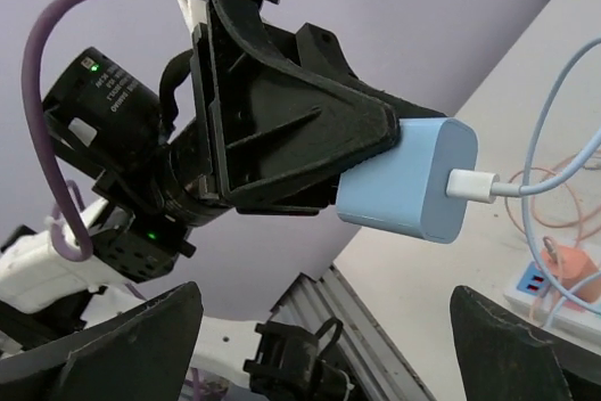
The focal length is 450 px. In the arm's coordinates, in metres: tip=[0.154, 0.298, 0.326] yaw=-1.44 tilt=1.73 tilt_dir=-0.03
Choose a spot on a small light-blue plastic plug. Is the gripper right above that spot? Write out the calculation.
Small light-blue plastic plug: pixel (393, 194)
Going straight down, the gripper lands: below the picture
Gap right in the picture ≈ 0.034 m
Gap up in the picture ≈ 0.026 m
Picture right, in the arm's axes = (cos(yaw), sin(yaw)) = (cos(-1.44), sin(-1.44)) = (0.130, -0.991)
Picture up, in the arm's axes = (-sin(yaw), cos(yaw)) = (0.991, 0.130)
Move = gap right × picture right + gap up × picture up = 0.034 × (0.130, -0.991) + 0.026 × (0.991, 0.130) = (0.030, -0.030) m
Target = tip + move = (0.154, 0.298) + (0.030, -0.030) = (0.184, 0.268) m
Length of the move = √(0.030² + (-0.030)²) = 0.042 m
Lined up (within 0.02 m)? 0.042 ≥ 0.02, so no
